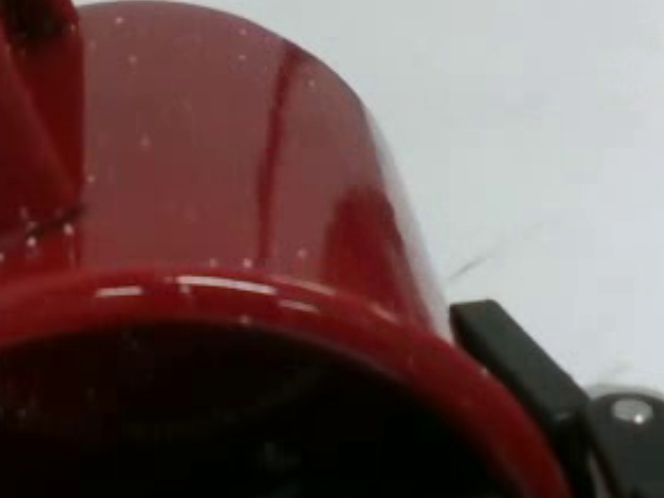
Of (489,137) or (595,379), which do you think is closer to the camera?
(595,379)

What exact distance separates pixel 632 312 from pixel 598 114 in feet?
0.381

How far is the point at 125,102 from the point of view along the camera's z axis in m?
0.159

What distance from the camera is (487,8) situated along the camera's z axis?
2.215ft

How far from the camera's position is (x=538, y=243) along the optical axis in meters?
0.565

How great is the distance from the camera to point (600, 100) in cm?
62.8

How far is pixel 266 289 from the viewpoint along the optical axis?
127 mm

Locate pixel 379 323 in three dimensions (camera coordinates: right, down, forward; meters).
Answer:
(0.004, 0.007, 0.130)

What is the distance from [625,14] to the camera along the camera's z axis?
2.208ft

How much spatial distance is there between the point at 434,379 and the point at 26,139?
0.147ft

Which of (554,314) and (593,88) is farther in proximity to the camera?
(593,88)

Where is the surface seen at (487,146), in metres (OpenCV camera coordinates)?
(0.067, -0.044, 0.606)

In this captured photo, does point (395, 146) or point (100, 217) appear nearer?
point (100, 217)

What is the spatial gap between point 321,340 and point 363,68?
1.707ft

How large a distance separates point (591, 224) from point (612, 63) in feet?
0.352

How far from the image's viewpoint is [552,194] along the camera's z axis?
1.920ft

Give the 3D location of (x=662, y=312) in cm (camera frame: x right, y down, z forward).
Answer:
(12.5, 2.4, 54.2)

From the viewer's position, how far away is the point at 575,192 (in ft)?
1.925

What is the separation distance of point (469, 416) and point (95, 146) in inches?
1.92

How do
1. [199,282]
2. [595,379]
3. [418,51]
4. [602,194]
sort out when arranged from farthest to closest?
[418,51], [602,194], [595,379], [199,282]

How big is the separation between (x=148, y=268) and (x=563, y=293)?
1.427ft

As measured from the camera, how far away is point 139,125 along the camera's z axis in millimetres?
154

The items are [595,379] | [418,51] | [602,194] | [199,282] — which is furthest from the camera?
[418,51]
